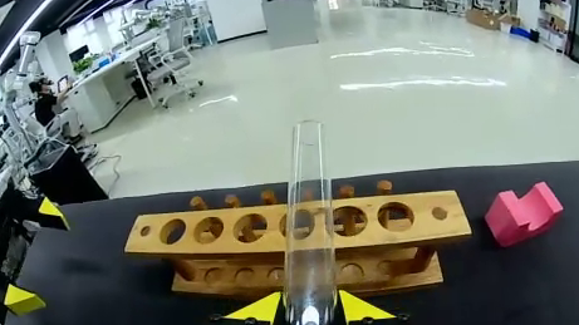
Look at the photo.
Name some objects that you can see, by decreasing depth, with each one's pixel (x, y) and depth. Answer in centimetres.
1. cardboard box: [480, 18]; 387.5 cm
2. white office chair: [175, 64]; 234.4 cm
3. pink block: [513, 220]; 19.2 cm
4. wooden test tube rack: [384, 242]; 14.4 cm

